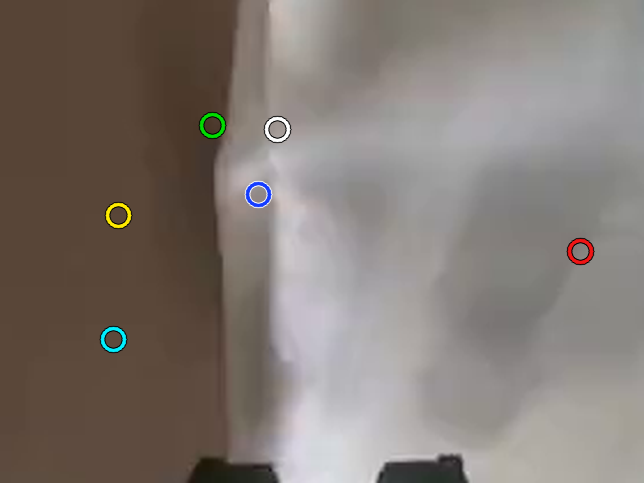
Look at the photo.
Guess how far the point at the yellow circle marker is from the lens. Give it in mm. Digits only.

180

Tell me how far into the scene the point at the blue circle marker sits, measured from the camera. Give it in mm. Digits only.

168

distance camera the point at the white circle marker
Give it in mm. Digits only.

159

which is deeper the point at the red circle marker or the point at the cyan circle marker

point at the cyan circle marker

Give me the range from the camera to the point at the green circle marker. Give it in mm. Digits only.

160

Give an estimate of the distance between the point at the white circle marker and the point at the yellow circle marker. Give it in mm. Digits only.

41

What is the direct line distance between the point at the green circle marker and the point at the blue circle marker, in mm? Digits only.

16

